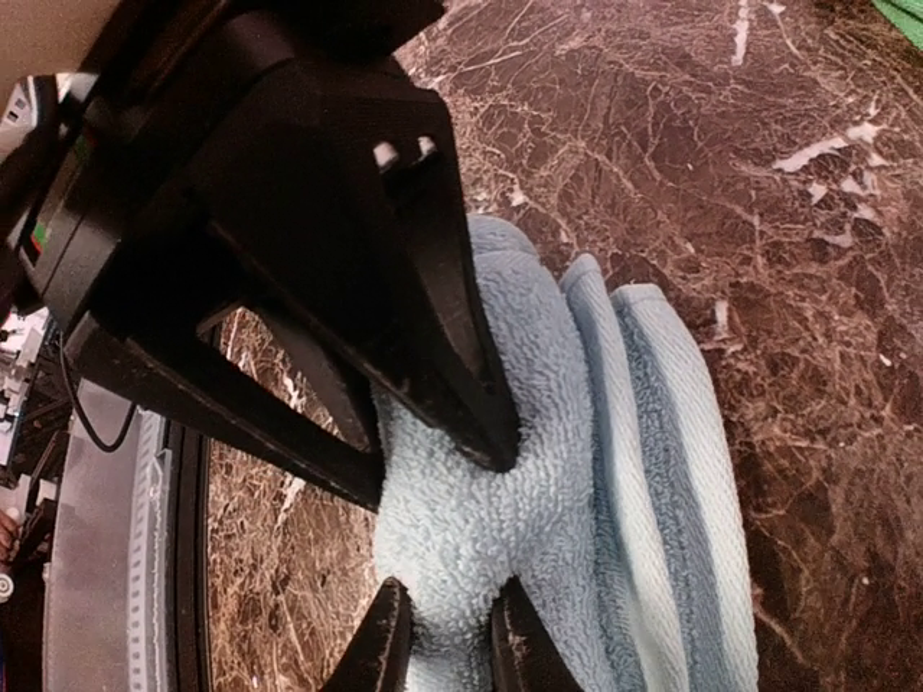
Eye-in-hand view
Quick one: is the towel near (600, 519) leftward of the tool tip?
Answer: No
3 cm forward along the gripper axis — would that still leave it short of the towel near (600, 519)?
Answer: No
